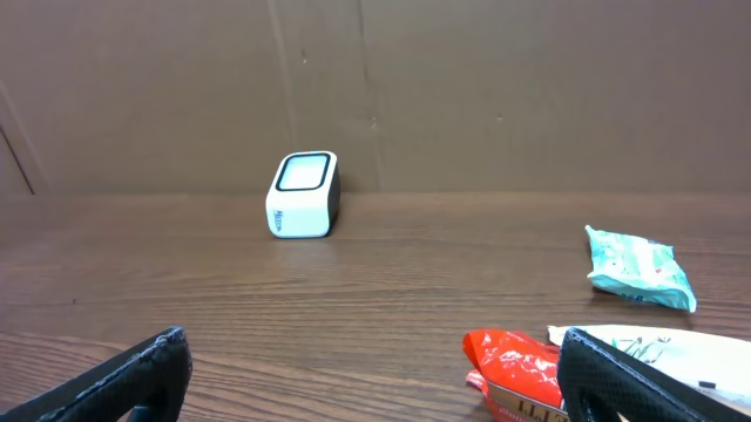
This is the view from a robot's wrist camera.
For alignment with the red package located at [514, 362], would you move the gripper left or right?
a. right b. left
a
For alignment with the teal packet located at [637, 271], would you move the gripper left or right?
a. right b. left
a
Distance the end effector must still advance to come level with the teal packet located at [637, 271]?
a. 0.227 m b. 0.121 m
a
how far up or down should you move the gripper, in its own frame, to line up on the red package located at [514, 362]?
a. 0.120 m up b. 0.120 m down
b
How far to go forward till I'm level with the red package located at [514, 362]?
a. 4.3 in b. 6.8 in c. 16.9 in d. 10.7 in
a
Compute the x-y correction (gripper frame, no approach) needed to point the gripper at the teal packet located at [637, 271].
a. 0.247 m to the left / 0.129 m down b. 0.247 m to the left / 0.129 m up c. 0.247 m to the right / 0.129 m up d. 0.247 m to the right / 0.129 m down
d
